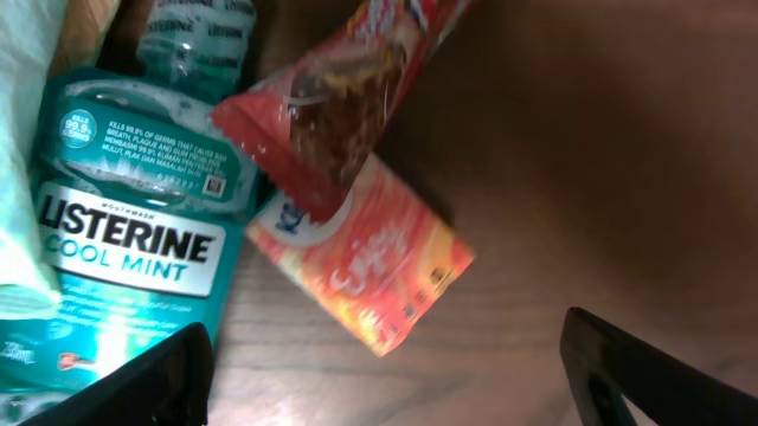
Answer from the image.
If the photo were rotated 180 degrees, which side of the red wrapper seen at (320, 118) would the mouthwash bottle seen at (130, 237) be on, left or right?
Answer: Right.
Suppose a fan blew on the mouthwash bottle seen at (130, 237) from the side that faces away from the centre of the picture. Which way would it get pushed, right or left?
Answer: Right.
